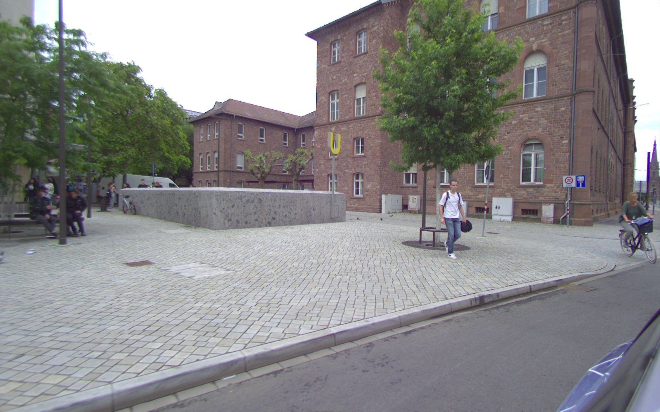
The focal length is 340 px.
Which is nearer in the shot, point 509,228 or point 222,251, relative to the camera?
point 222,251

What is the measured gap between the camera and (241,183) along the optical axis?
48756 millimetres

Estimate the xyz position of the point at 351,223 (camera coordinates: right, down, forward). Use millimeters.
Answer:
(1296, 1021, 16931)

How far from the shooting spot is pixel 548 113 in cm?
2017

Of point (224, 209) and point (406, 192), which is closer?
point (224, 209)

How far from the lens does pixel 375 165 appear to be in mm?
25414

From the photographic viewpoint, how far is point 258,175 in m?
41.8

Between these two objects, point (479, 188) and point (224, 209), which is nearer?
point (224, 209)

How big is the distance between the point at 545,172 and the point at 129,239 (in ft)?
71.1

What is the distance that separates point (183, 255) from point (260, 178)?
33.8 metres

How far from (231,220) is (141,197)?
756 cm

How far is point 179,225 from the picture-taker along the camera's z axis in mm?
13840

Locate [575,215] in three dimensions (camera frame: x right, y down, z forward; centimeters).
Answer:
(1382, 72, 1886)

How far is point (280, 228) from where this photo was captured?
1404 centimetres

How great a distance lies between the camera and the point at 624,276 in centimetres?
694

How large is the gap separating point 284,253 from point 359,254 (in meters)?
1.87

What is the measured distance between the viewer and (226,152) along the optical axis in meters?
46.7

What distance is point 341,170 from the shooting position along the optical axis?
90.8ft

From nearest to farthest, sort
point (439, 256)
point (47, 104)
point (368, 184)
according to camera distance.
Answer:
point (439, 256) < point (47, 104) < point (368, 184)

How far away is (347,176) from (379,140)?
3838 mm

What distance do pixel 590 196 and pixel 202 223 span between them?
22.8 metres

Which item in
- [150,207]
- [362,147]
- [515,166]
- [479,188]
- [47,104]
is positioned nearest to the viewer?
[47,104]

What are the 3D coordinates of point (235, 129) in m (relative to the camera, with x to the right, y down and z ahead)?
(-12.48, -9.71, 47.54)
